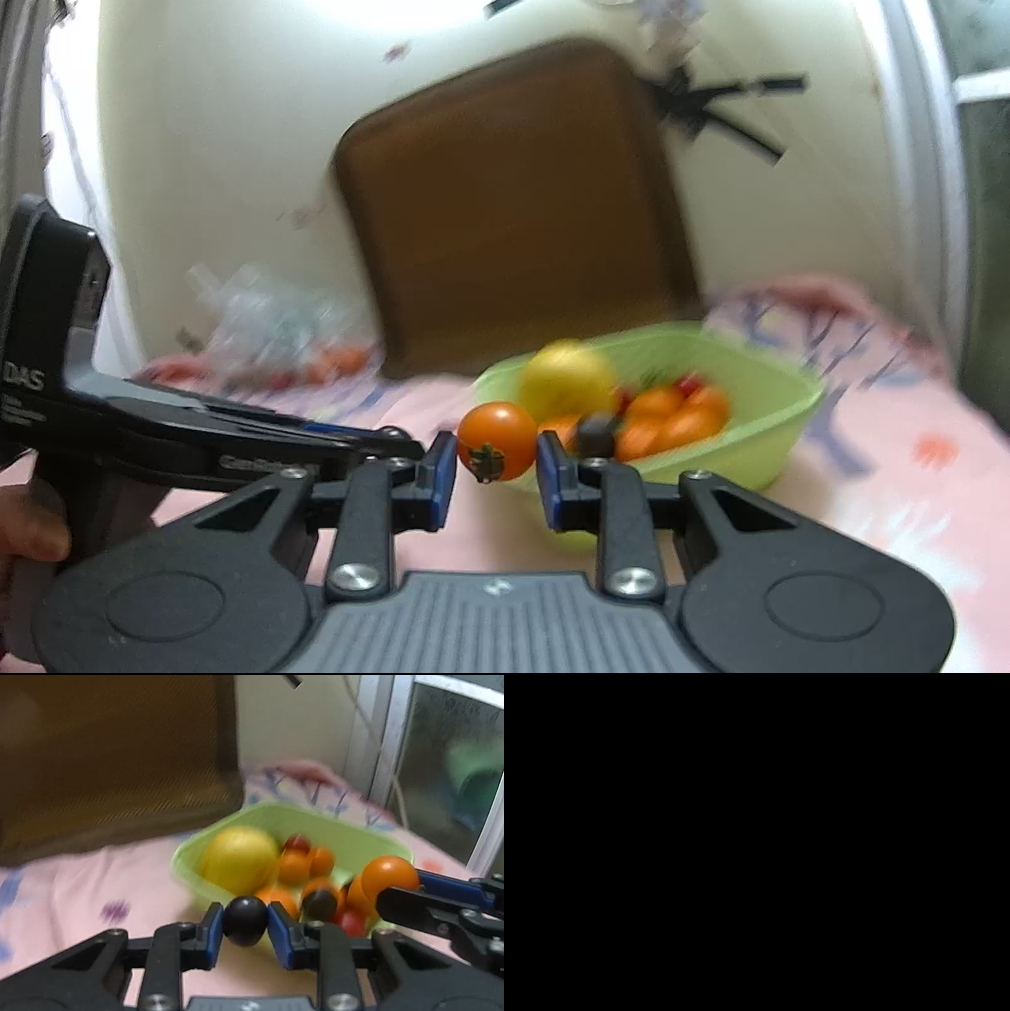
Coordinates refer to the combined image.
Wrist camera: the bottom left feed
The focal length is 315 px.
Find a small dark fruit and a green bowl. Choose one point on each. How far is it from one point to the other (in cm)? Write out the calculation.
Small dark fruit: at (246, 921), depth ≈ 13.9 cm
Green bowl: at (186, 861), depth ≈ 23.7 cm
Gap across the image ≈ 5.1 cm
Depth gap = 23.7 - 13.9 = 9.8 cm
Straight-line distance = √(gap across the image² + depth gap²) = √(5.1² + 9.8²) = 11.0 cm
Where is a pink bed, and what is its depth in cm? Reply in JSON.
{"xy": [74, 884], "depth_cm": 25.4}
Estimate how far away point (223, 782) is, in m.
0.443
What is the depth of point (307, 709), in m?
0.493
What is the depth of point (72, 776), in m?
0.336
